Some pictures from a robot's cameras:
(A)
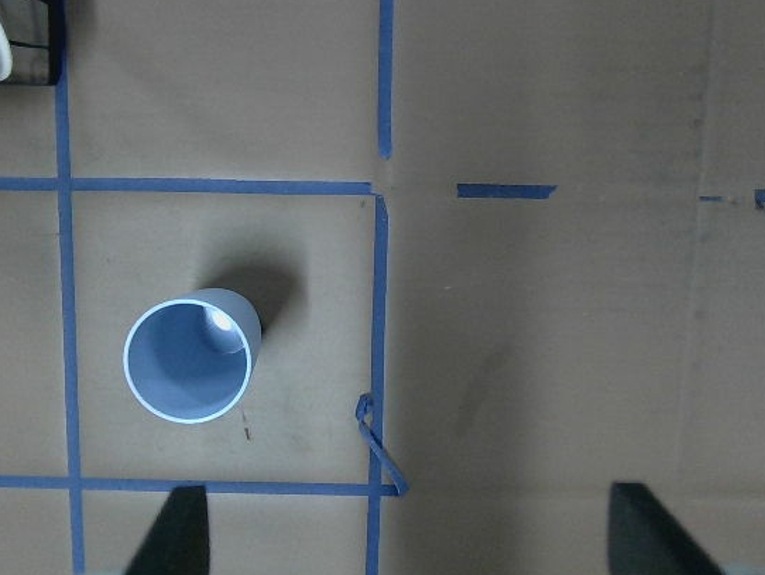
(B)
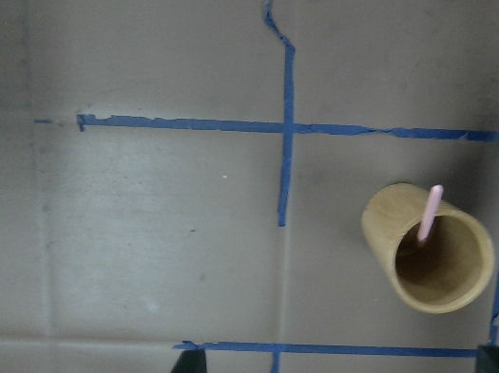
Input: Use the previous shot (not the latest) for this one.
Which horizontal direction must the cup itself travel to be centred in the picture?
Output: Right.
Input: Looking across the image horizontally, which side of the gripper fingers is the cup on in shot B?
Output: Right.
